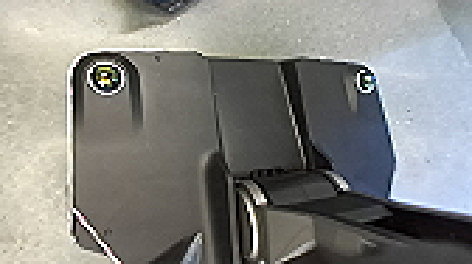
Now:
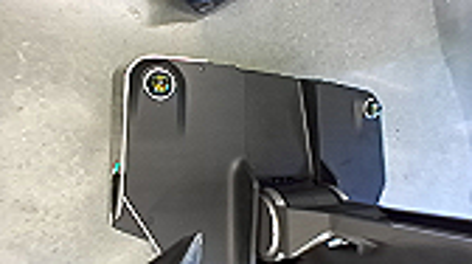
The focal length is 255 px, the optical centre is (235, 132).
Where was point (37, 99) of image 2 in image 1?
[6, 122]
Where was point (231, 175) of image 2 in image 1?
[201, 172]
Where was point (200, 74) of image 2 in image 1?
[155, 63]
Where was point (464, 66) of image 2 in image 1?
out of view
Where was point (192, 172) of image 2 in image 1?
[155, 173]
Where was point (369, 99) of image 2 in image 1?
[360, 71]
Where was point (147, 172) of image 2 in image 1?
[101, 178]
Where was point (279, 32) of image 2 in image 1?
[258, 22]
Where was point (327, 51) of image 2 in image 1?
[315, 37]
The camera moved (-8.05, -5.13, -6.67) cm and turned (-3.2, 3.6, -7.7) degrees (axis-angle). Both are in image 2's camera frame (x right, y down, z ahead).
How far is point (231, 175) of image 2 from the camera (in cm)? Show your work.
In image 1: (201, 172)
Lens distortion: small
Corrected for the turn = (201, 172) rotated by (3.2, -3.6, 7.7) degrees = (181, 152)
Disparity in x = 181 - 231 = -50 px
Pixels from centre = 181 - 235 = -54 px
Depth = (focal length · move right - pixels from centre · move ahead) / disparity = (255 · (-8.05) - (-54) · (-6.67)) / (-50) = (-2052.75 - 360.18) / (-50) = -2412.93 / (-50) = 48.3 cm
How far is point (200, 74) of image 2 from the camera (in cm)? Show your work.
In image 1: (155, 63)
Lens distortion: small
Corrected for the turn = (155, 63) rotated by (3.2, -3.6, 7.7) degrees = (147, 34)
Disparity in x = 147 - 200 = -53 px
Pixels from centre = 147 - 235 = -88 px
Depth = (focal length · move right - pixels from centre · move ahead) / disparity = (255 · (-8.05) - (-88) · (-6.67)) / (-53) = (-2052.75 - 586.96) / (-53) = -2639.71 / (-53) = 49.8 cm
